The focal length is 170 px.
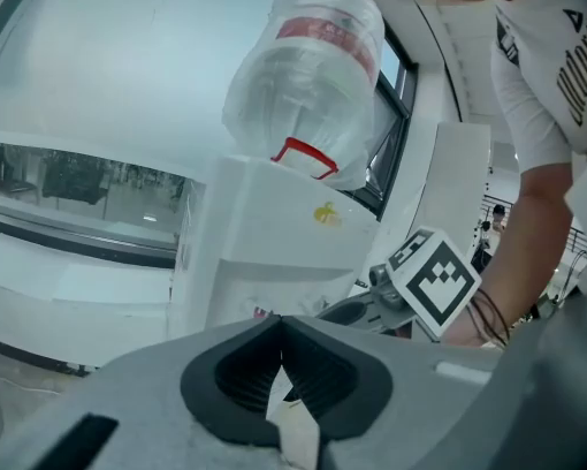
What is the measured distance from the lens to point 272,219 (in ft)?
0.58

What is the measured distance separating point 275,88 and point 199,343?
0.989 feet

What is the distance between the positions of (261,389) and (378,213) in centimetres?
149.6

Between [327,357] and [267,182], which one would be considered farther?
[267,182]

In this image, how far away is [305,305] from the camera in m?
0.31

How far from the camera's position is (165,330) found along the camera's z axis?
1.387ft

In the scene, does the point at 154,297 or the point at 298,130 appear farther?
the point at 154,297

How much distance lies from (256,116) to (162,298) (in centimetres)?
62.3

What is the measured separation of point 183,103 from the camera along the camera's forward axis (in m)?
0.50

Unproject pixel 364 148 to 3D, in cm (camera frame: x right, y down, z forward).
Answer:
(14.9, -17.9, 32.7)

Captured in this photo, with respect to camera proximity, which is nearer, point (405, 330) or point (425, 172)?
point (405, 330)

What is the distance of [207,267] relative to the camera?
0.16 meters

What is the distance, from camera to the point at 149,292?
485 millimetres

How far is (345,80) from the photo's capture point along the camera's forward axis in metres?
0.21

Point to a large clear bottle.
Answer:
[309, 68]

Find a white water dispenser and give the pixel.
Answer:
(269,241)

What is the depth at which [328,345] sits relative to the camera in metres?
0.07

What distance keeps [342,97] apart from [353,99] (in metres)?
0.03

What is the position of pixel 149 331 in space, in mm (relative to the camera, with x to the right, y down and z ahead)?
(-433, 299, 389)
